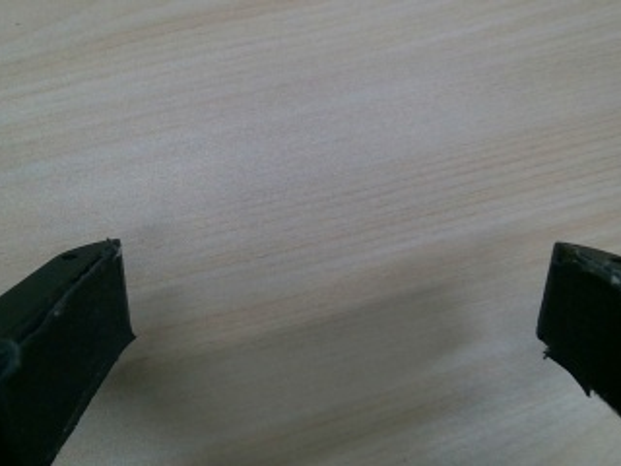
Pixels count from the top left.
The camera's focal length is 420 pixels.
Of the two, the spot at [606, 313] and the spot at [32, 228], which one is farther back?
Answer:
The spot at [32, 228]
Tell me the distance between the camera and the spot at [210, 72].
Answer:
4.8 inches
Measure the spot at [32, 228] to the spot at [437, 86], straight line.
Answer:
4.7 inches
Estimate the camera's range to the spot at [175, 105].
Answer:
4.6 inches
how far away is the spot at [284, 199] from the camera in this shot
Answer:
4.5 inches
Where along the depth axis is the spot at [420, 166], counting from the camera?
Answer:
4.8 inches
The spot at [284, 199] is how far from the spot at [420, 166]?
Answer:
1.6 inches
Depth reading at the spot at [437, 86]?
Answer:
5.0 inches
